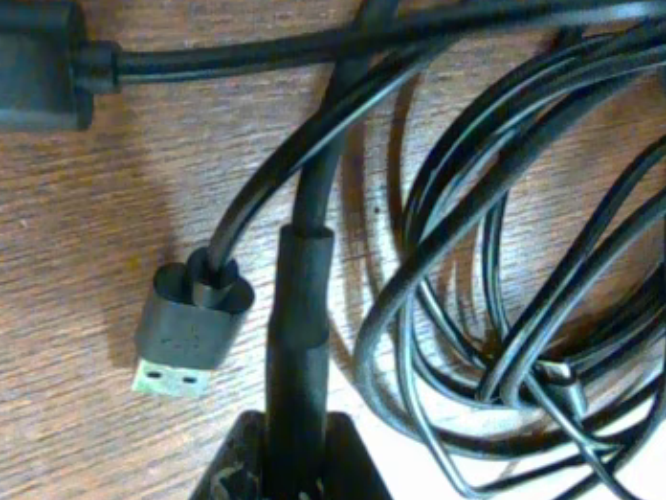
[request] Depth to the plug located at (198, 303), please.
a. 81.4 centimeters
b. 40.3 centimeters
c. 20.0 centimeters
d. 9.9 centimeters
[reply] d. 9.9 centimeters
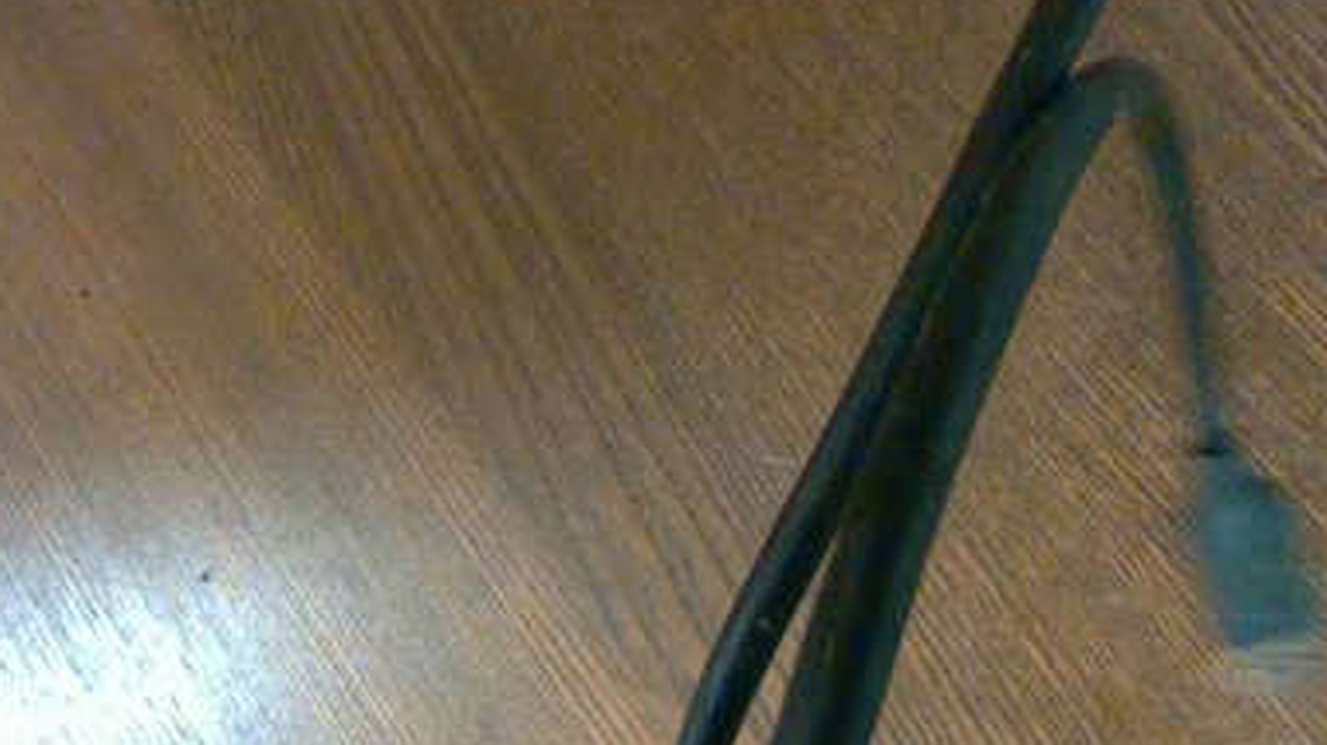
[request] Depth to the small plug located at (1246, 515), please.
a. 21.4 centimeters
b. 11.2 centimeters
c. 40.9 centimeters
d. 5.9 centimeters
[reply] a. 21.4 centimeters
